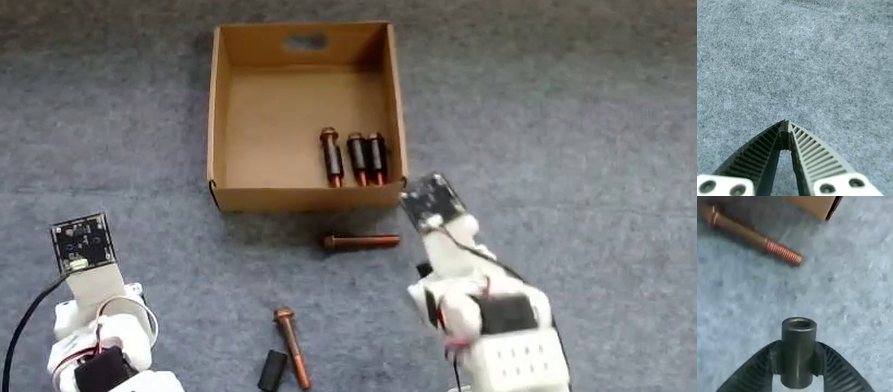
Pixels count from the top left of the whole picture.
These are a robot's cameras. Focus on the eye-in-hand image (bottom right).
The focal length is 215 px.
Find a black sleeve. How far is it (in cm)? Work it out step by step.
Location: (797, 349)
Edge pixels: (795, 389), (800, 317)
Size in pixels = sqrt((800 - 795)^2 + (389 - 317)^2) = 72 px
Real size ≈ 3.8 cm
Depth = focal length * real size / size in pixels = 215 * 3.8 / 72 = 11.3 cm
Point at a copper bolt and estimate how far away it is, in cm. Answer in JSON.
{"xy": [750, 238], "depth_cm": 14.9}
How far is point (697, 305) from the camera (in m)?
0.150
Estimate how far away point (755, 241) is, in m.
0.149
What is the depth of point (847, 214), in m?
0.168
